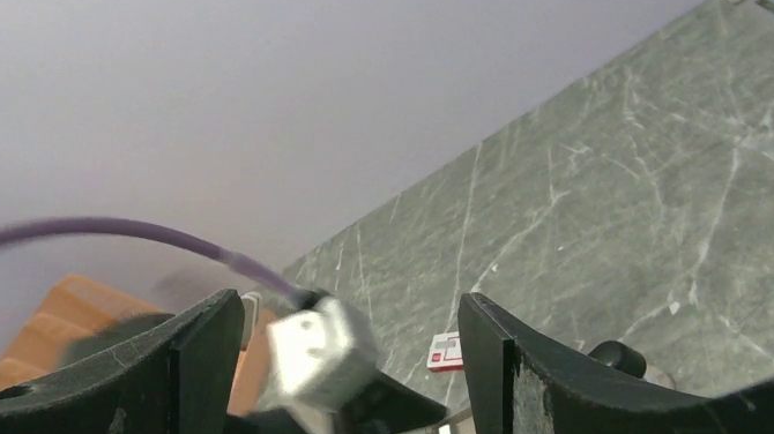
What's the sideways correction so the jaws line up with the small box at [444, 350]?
Measured sideways from the fingers, the position of the small box at [444, 350] is 8.2 cm right.
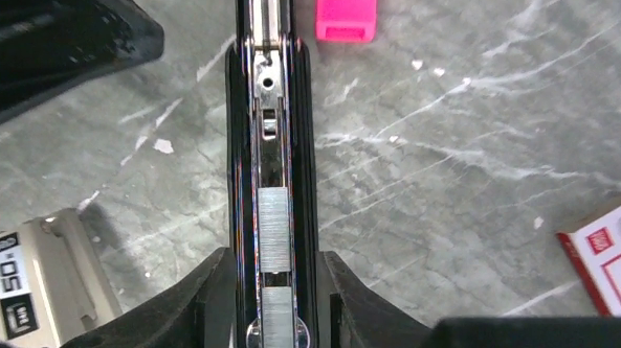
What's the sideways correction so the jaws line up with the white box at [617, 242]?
Measured sideways from the fingers, the position of the white box at [617, 242] is 15.0 cm right.
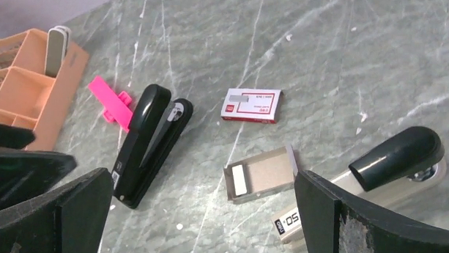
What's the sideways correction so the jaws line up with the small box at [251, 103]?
Measured sideways from the fingers, the position of the small box at [251, 103] is 4.7 cm right.
